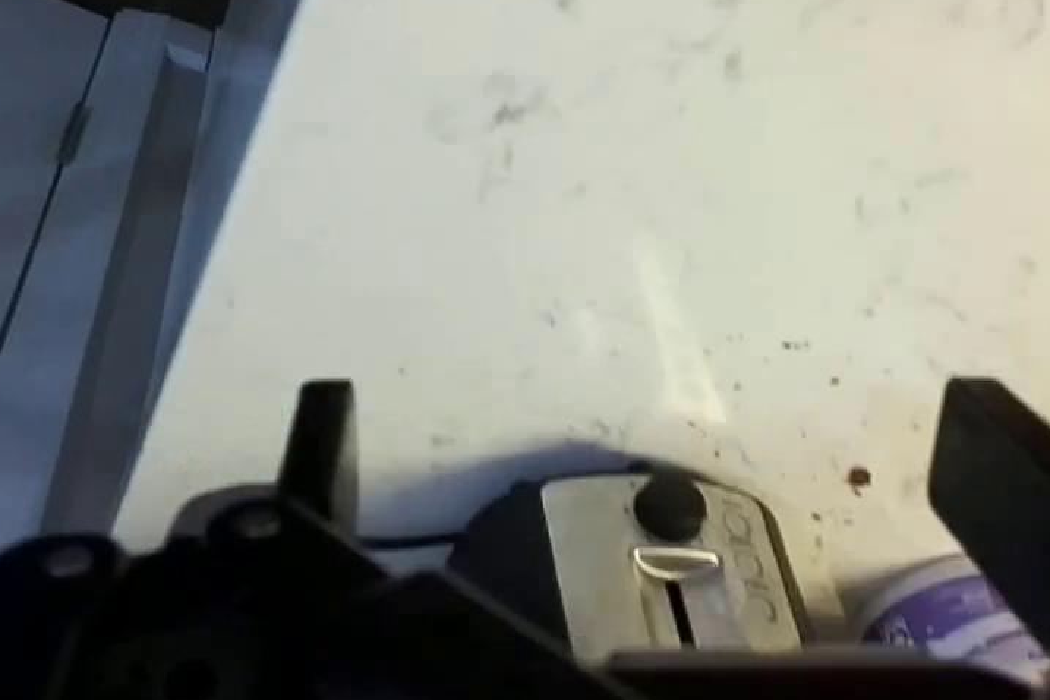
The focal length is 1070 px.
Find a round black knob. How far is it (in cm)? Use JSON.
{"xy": [669, 501], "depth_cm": 44.1}
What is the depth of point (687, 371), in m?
0.45
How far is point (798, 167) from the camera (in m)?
0.38
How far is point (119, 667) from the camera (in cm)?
10.8
